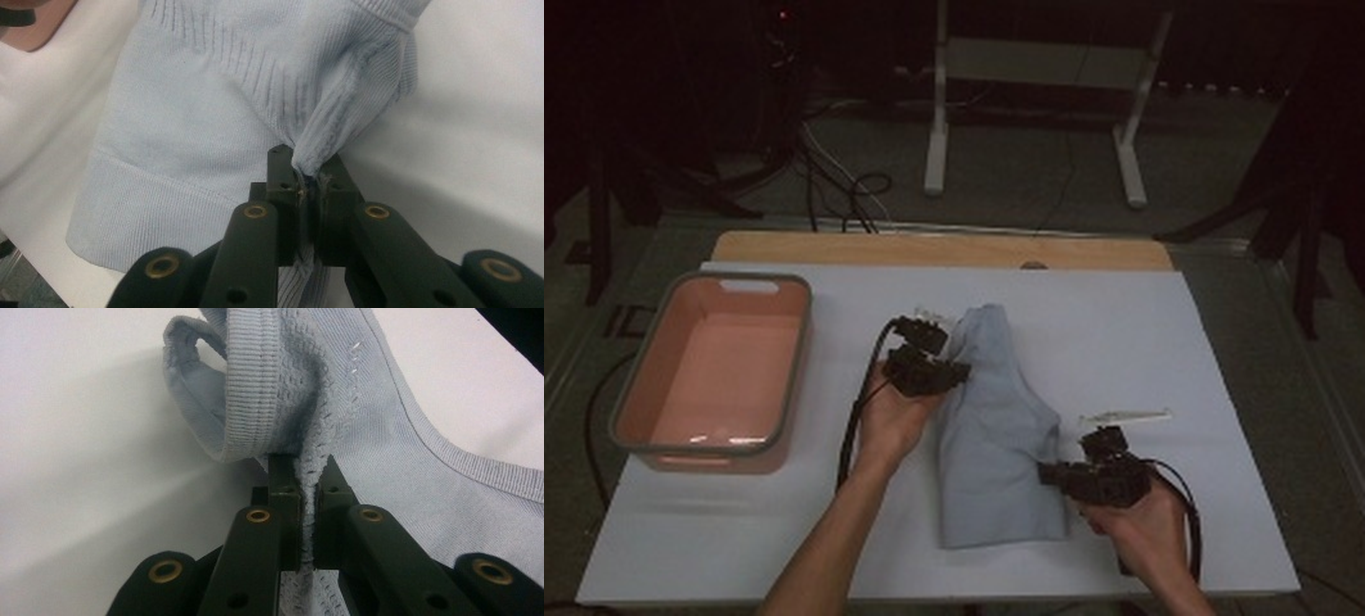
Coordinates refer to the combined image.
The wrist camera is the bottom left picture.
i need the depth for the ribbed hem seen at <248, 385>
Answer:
About 8.6cm.
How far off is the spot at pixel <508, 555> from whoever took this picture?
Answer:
About 20.4cm.
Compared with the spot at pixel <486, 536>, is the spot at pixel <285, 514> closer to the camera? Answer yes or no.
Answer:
Yes.
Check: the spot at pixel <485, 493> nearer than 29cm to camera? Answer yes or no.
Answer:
Yes.
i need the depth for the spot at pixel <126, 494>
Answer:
About 14.6cm.
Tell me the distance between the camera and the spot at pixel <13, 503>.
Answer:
About 13.0cm.
